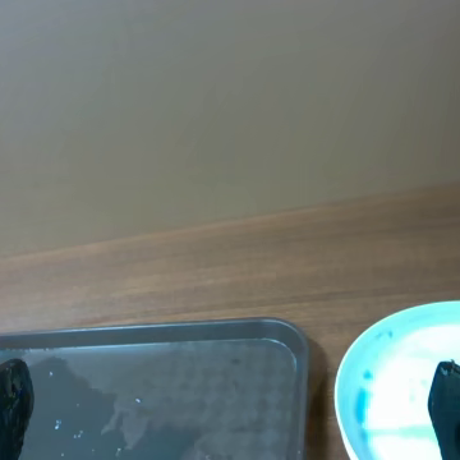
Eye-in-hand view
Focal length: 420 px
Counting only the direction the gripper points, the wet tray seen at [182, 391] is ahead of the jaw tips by 0.187 meters.
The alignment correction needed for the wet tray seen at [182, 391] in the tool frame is 0.043 meters left and 0.197 meters down.
